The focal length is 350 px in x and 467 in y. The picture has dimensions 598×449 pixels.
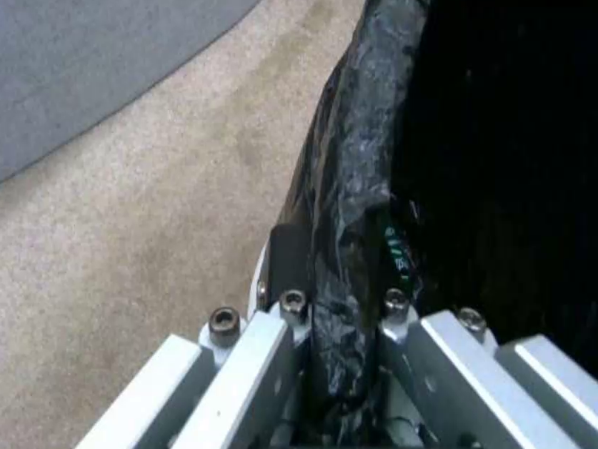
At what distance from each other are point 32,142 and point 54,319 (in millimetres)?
178

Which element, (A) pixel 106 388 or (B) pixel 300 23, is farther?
(B) pixel 300 23

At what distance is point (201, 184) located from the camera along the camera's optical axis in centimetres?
47.3

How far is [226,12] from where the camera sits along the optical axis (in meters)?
0.577

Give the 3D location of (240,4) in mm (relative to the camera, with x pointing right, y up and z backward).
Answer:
(-103, 287, -597)

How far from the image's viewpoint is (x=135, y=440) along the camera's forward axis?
2.54 inches

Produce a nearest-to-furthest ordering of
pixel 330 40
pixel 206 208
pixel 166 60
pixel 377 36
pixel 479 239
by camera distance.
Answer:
pixel 377 36 → pixel 479 239 → pixel 206 208 → pixel 166 60 → pixel 330 40

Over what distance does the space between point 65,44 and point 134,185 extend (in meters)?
0.145

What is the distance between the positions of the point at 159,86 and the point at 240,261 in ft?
0.852

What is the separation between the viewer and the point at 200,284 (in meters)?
0.416

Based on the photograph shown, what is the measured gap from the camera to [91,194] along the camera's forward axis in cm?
44.0

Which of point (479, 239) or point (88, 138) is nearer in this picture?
point (479, 239)

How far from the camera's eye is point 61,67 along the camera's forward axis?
0.403 metres

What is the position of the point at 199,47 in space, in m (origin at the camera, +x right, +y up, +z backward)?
(-0.164, 0.218, -0.563)

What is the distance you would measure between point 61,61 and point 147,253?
7.83 inches

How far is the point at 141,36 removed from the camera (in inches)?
18.32

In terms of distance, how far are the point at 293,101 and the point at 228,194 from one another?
0.568ft

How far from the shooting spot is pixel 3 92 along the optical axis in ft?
1.213

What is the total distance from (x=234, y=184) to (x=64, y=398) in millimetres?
266

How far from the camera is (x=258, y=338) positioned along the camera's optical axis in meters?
0.086

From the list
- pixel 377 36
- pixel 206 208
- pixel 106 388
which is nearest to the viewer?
pixel 377 36

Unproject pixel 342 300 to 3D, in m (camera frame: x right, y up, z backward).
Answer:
(0.012, -0.015, -0.094)

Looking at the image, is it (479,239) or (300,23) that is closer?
(479,239)
